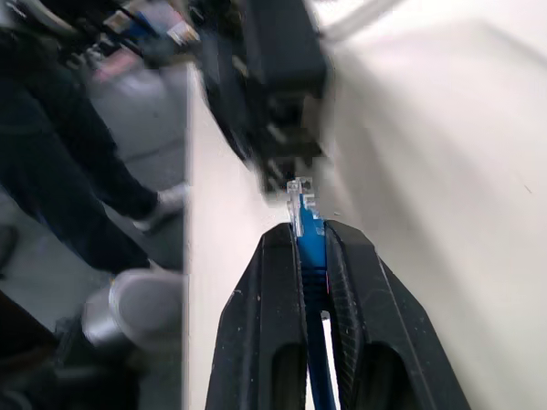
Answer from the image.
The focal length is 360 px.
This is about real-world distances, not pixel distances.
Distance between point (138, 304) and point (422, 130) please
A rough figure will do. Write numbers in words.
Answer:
Thirty centimetres.
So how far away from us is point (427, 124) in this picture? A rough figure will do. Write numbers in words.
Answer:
Nineteen centimetres.
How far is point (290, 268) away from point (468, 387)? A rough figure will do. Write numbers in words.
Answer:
Ten centimetres.
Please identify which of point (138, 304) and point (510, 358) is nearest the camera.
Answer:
Point (510, 358).
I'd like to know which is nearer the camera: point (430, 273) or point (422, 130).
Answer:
Point (430, 273).
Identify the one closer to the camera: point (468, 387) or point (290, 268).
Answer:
Point (290, 268).
